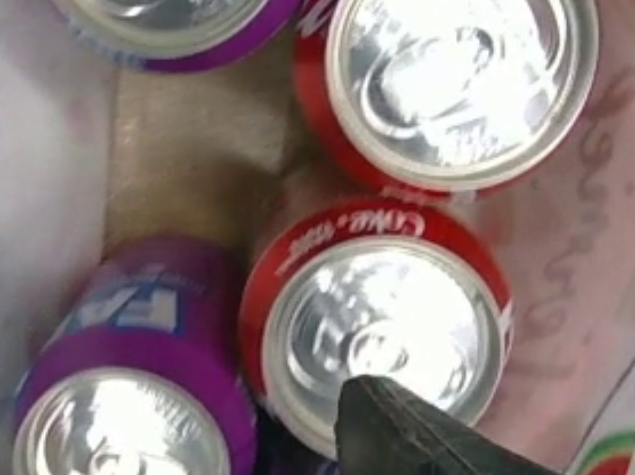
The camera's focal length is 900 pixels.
As far as I can tell, the point at [581, 215] is 23.4 cm from the camera.
The 3D distance between the point at [428, 421] and the point at [240, 441] comes to 10.6 cm.
Measured from the camera, the point at [101, 270] is 28.5 cm away.
The point at [298, 53] sits 19.8 cm from the camera.
